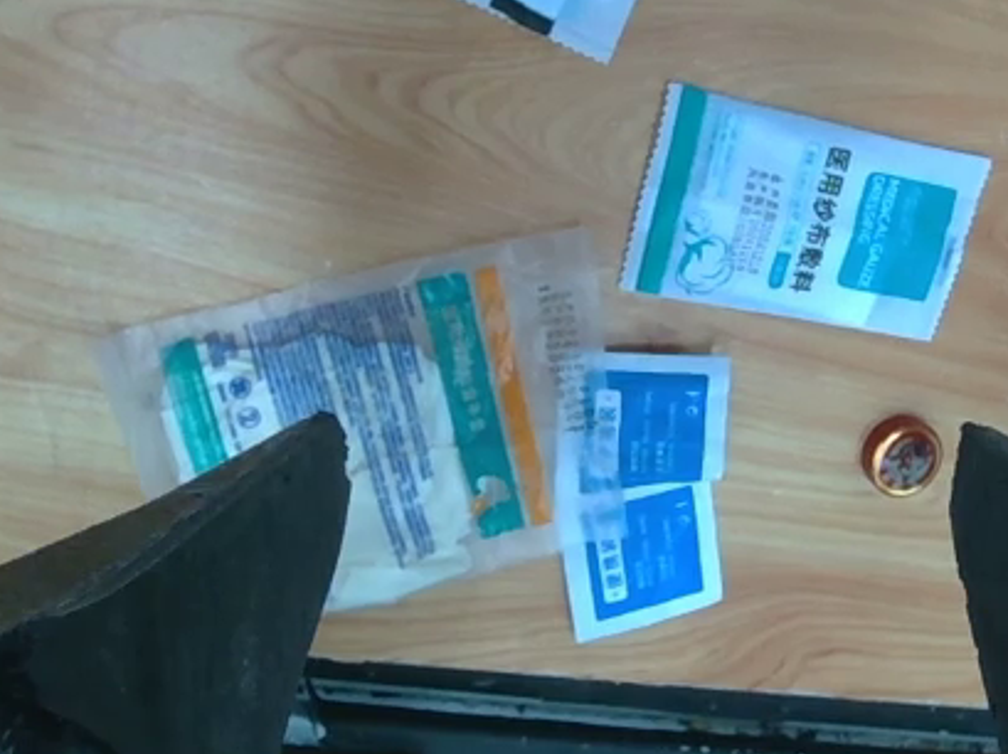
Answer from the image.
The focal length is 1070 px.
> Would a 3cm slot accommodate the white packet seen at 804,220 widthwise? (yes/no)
no
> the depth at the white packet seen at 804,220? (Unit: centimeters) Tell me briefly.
It's roughly 31.0cm from the lens.
